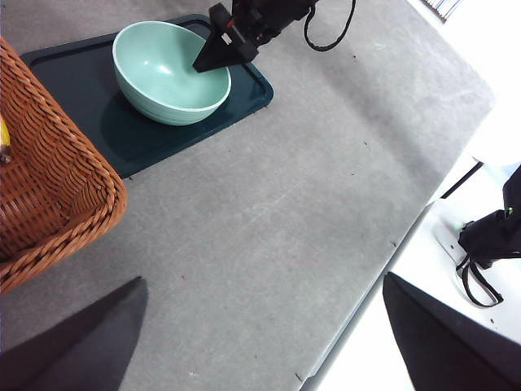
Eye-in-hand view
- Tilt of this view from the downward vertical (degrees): 38°
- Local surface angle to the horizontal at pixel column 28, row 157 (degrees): 66°
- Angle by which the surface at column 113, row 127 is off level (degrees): 2°
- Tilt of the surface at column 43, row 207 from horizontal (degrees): 2°
